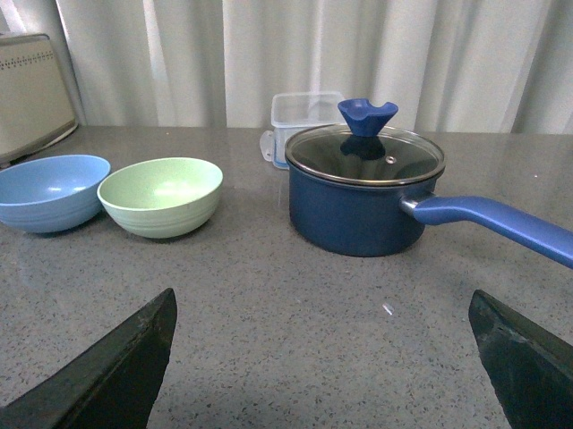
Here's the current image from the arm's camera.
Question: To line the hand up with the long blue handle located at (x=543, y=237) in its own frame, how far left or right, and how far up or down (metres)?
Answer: Right by 0.162 m, then down by 0.058 m.

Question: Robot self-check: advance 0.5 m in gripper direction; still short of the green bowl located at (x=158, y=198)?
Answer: Nope.

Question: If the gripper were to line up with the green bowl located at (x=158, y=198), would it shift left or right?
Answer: Left.

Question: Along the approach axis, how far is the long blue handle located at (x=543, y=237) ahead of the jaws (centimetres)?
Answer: Approximately 12.1 cm.

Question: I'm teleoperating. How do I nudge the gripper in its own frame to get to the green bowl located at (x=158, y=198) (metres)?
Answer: Left by 0.170 m, then down by 0.132 m, then forward by 0.322 m.

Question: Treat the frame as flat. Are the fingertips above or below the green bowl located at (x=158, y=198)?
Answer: Below.

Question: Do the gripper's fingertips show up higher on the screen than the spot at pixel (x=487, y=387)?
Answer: Yep.

